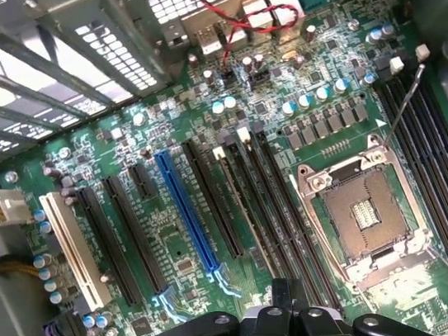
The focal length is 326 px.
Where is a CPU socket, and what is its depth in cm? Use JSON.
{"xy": [362, 214], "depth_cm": 23.7}
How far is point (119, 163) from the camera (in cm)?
23.4
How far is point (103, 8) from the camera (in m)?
0.135
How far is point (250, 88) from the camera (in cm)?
23.5
